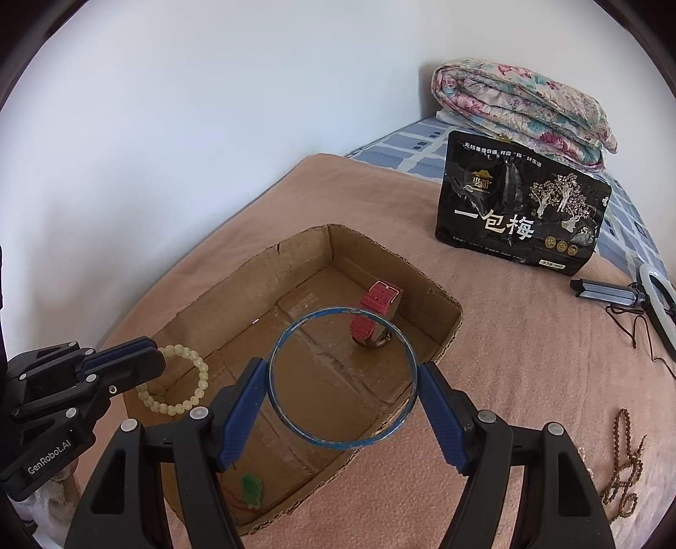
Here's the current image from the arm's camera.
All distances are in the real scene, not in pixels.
How far is pixel (214, 247) located from pixel (124, 276)? Tell me briefly.
Answer:
Just about 15.0 cm.
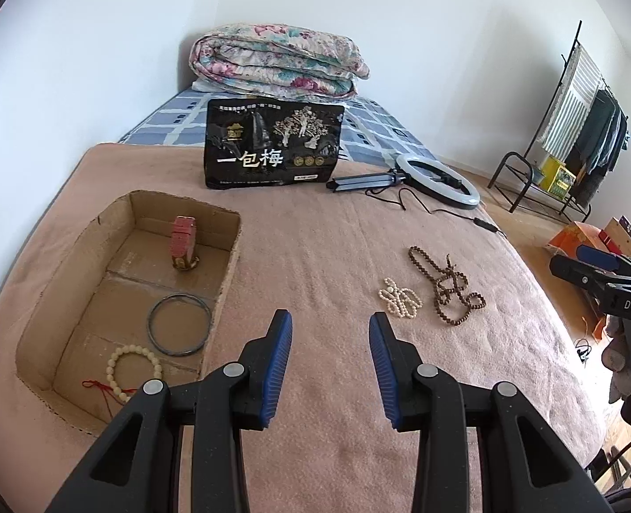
How far is pixel (387, 72) located from pixel (382, 415)? Tell me briefly.
Answer:
Just about 173.9 cm.
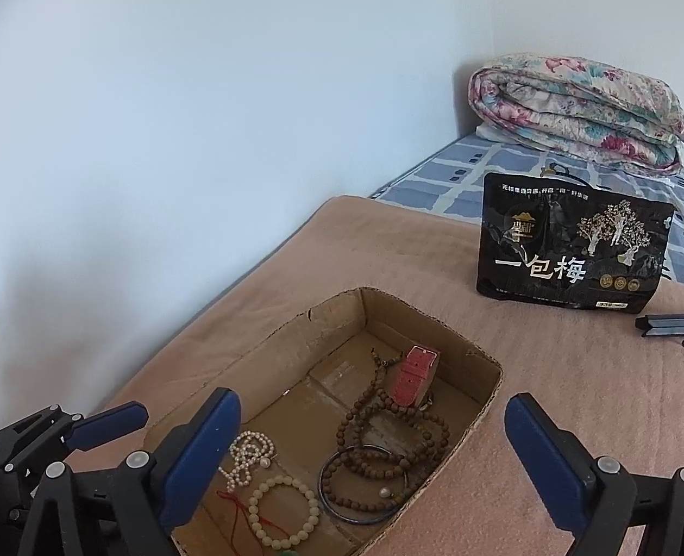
How far is pixel (186, 550) located from pixel (460, 44)? Tell me briefly.
Answer:
Just about 126.8 cm.
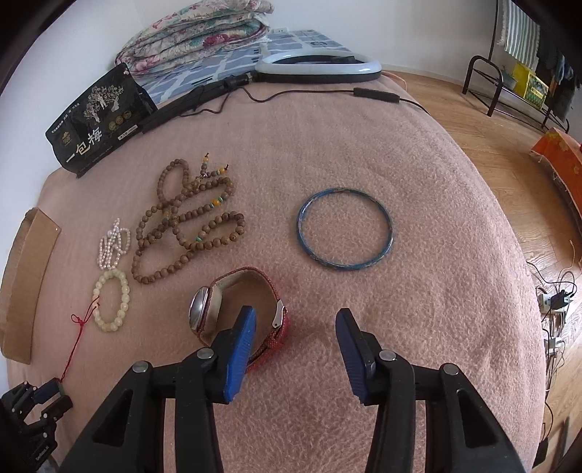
How far is pixel (353, 275) located from pixel (232, 233)? Tell me briefly.
Answer:
Just about 8.9 cm.
